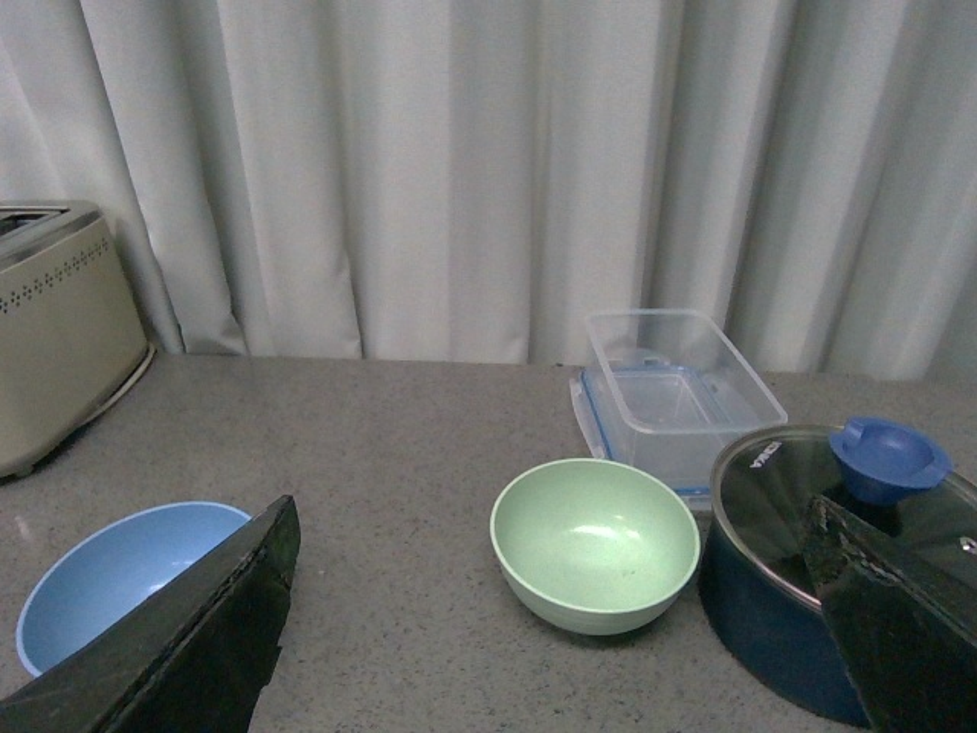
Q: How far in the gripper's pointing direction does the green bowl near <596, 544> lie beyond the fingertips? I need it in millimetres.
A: 242
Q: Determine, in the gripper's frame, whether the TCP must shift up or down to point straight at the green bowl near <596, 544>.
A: down
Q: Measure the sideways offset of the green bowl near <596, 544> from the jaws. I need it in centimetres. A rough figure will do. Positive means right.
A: +7
